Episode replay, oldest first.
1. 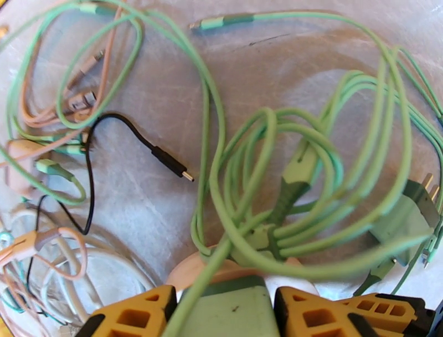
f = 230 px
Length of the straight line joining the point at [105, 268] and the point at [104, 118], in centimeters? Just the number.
11.3
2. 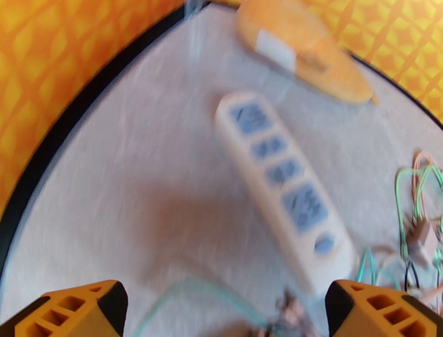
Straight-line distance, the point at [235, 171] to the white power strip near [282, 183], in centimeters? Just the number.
4.8
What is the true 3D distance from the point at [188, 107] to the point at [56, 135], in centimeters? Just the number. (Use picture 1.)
10.6
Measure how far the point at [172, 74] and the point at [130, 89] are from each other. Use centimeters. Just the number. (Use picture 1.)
2.9
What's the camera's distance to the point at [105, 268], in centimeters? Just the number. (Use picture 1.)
15.6
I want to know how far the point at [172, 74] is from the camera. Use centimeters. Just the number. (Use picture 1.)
12.7
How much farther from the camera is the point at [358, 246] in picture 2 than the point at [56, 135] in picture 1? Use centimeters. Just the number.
5.6
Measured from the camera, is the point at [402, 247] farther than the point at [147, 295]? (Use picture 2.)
yes
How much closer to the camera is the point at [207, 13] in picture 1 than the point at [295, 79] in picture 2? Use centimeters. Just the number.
15.3
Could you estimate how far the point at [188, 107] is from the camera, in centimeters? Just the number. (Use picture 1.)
13.0
